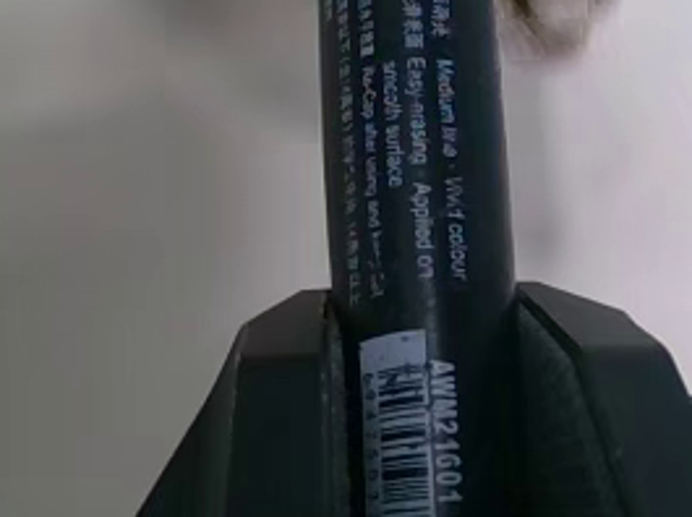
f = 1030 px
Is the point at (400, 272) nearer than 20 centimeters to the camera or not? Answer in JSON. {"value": true}
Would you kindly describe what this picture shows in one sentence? The picture shows a dark gripper holding a black cylinder with white printed text and a barcode label, against a plain pale background, with a blurry brownish object at the top edge.
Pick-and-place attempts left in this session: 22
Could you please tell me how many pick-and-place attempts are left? 22 attempts
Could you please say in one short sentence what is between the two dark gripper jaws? A black cylindrical, pen-like object with printed text is between the jaws.
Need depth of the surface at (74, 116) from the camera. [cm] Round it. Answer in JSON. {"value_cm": 16}
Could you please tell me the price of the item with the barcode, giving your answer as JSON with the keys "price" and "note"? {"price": null, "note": "The price can't be told from the photo."}
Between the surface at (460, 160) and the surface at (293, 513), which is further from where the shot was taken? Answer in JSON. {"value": "surface at (460, 160)"}
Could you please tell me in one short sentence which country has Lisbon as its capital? Lisbon is the capital of Portugal.
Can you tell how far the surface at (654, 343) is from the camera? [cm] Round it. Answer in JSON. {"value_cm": 8}
